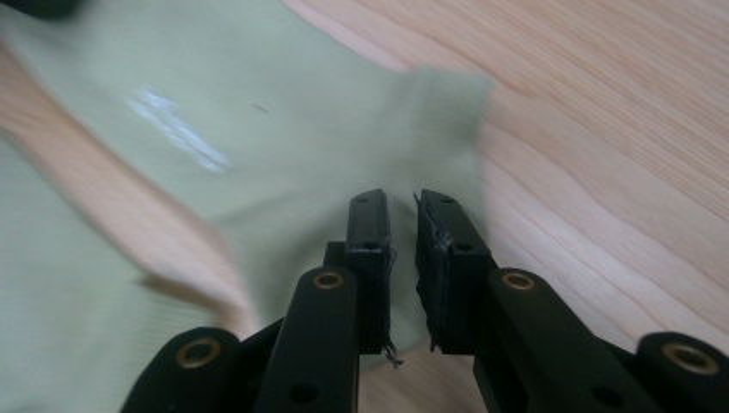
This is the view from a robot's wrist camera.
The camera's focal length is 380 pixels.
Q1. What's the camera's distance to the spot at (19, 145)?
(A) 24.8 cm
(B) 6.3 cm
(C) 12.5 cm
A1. C

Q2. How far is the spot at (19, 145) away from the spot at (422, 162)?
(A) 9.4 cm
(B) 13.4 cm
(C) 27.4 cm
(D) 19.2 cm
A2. B

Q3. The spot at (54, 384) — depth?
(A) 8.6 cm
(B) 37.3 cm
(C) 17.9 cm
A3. A

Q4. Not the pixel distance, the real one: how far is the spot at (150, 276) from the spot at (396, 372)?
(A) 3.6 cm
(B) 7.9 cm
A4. B

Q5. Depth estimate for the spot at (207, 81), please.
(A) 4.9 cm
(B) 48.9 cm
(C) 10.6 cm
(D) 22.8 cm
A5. C

